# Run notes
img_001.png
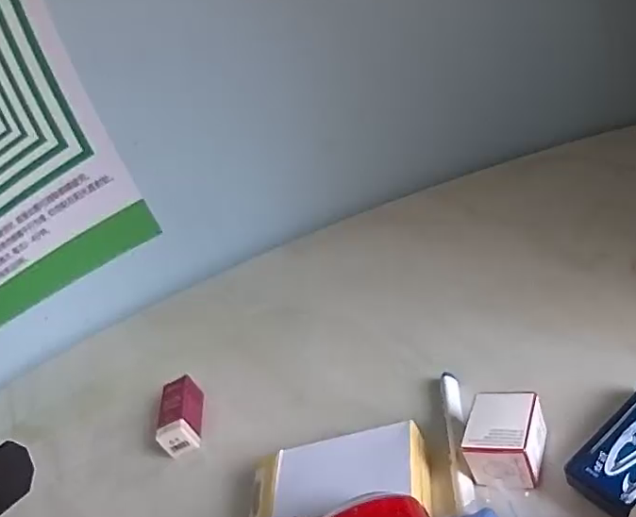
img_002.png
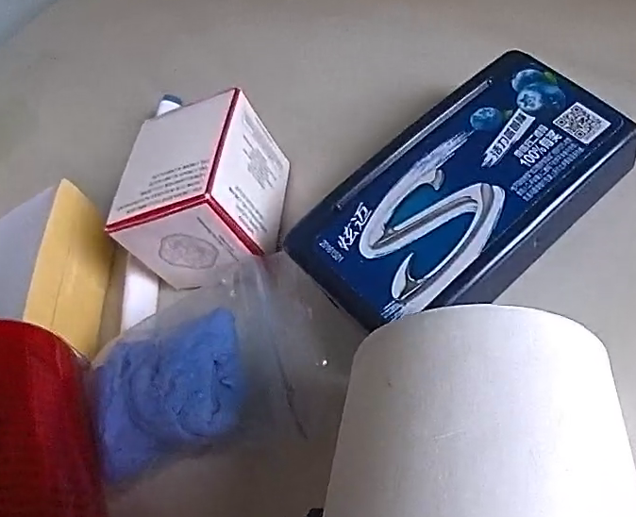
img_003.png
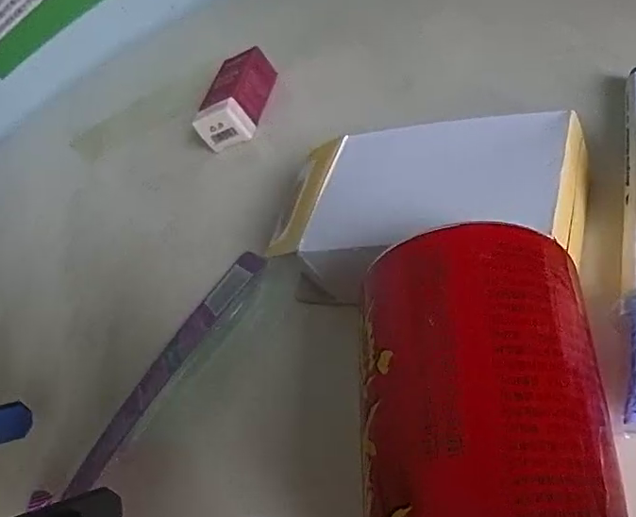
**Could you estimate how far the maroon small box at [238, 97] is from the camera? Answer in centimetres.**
34.4 cm

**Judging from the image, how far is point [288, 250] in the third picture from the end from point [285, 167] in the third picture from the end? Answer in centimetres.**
9.5 cm

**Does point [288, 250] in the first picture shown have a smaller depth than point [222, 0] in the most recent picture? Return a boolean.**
false

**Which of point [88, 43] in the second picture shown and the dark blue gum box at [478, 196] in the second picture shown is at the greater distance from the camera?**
point [88, 43] in the second picture shown

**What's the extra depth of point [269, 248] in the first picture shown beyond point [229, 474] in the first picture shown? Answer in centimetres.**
28.1 cm

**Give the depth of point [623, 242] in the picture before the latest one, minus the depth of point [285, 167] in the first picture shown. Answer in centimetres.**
-52.0 cm

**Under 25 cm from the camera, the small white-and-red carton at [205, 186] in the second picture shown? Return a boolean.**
true

